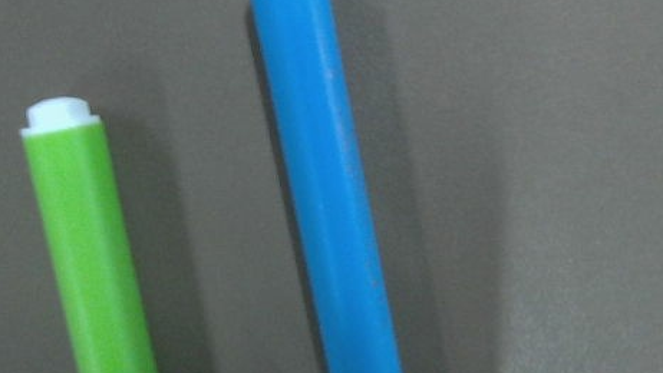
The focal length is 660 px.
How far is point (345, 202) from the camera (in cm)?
13.4
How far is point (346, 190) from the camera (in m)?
0.134
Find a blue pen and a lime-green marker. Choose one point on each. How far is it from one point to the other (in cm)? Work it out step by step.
Blue pen: pixel (292, 6), depth ≈ 13.1 cm
Lime-green marker: pixel (65, 144), depth ≈ 13.0 cm
Difference across the image ≈ 5.2 cm
Depth difference = 13.1 - 13.0 = 0.1 cm
Total distance = sqrt(difference across the image^2 + depth difference^2) = sqrt(5.2^2 + 0.1^2) = 5.2 cm
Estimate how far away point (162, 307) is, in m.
0.148
